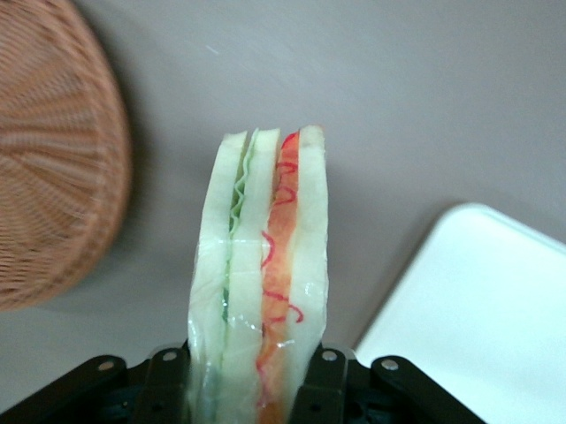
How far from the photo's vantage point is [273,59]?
0.283m

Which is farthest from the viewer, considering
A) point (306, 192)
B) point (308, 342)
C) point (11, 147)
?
point (11, 147)

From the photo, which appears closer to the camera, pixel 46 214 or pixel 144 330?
pixel 46 214

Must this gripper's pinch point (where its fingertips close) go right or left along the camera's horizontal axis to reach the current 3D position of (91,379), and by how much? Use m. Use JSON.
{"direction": "left", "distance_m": 0.046}

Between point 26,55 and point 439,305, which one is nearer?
point 26,55

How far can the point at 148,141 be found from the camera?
0.988ft

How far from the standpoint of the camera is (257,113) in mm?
295

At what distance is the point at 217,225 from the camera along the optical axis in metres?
0.129

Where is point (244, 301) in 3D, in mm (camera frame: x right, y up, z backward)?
(-14, -30, -119)

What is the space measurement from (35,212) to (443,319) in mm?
402

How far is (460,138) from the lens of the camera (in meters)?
0.299

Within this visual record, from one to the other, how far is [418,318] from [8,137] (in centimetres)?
41.0

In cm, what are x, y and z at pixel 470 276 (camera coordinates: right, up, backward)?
(18.0, -5.9, -33.1)

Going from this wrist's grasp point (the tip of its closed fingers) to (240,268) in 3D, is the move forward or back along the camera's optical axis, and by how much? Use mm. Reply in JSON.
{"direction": "back", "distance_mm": 42}

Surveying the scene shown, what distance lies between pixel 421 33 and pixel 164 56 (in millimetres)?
211

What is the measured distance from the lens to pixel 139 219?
0.322 metres

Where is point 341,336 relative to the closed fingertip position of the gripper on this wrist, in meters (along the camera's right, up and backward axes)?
(0.071, -0.074, -0.194)

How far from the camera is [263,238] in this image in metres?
0.126

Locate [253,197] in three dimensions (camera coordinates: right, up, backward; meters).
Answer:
(-0.013, 0.008, -0.136)

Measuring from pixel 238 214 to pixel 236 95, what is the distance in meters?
0.190

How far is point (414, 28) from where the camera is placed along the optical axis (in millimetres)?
275

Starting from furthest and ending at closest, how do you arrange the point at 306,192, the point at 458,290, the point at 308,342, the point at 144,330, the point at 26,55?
the point at 144,330, the point at 458,290, the point at 26,55, the point at 306,192, the point at 308,342

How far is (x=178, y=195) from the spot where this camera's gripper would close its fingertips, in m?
0.188

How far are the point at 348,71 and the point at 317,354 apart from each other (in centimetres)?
24.2

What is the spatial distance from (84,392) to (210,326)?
4.0 cm

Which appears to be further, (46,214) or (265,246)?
(46,214)

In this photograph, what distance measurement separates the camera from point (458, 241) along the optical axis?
0.321 m
